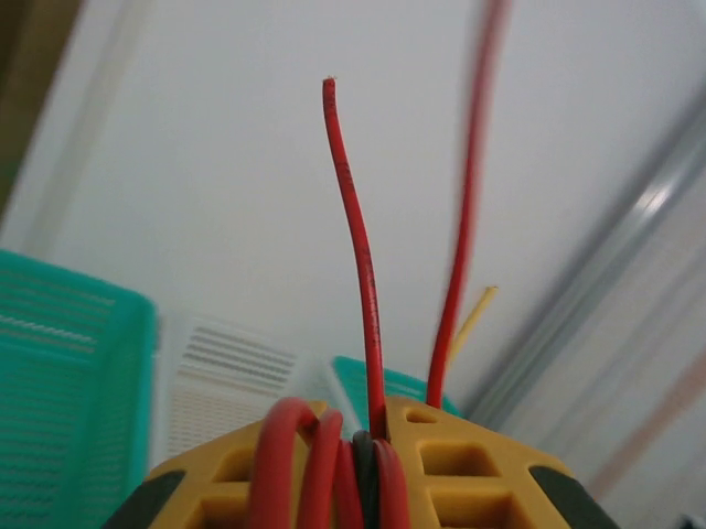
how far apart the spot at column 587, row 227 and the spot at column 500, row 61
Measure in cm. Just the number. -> 44.1
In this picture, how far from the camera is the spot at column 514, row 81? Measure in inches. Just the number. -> 28.9
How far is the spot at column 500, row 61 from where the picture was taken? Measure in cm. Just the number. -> 71.1
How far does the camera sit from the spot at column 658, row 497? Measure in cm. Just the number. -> 69.4
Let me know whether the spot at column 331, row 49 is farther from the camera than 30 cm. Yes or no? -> Yes.
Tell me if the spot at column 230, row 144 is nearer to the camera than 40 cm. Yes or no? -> No.
